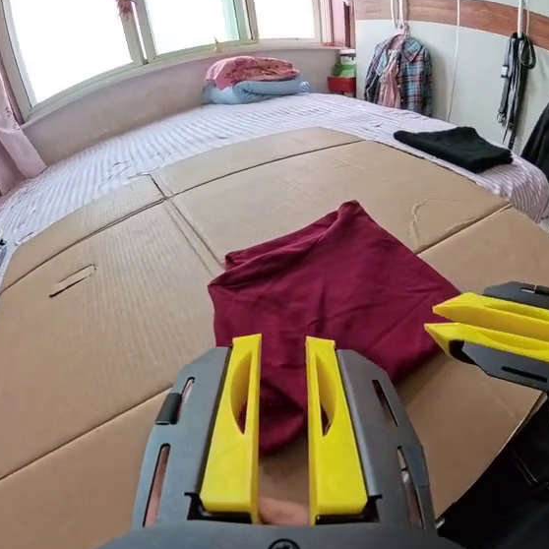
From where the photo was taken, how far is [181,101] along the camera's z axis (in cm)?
212.9

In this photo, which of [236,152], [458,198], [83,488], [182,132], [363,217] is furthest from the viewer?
[182,132]

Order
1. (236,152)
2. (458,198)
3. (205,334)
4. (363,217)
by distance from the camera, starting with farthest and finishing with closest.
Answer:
(236,152) → (458,198) → (363,217) → (205,334)

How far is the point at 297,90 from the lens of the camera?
202.0 cm

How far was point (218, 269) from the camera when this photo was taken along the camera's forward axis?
0.463 meters

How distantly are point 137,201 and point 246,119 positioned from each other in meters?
1.000

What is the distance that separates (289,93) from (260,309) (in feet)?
7.315

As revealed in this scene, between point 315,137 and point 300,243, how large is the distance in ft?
2.602

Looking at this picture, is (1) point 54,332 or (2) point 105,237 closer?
(1) point 54,332

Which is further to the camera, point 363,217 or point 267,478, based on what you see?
point 363,217

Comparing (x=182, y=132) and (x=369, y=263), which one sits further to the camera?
(x=182, y=132)

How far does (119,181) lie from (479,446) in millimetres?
1303

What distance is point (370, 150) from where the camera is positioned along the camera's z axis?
2.939 ft

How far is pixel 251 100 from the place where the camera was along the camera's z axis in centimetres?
191.6

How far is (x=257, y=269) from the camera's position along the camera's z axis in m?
0.386

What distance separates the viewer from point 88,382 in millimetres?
322

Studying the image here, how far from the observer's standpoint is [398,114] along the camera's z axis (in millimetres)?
1410

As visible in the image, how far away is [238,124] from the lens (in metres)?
1.410

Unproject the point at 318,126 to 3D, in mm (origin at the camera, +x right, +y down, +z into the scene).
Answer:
(187, -665, 1167)

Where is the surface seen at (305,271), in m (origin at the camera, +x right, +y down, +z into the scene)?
(0.043, -0.006, 0.394)

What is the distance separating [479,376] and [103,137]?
106.74 inches

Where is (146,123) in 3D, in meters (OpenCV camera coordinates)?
(-1.051, -1.318, 2.080)

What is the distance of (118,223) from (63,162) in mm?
1805
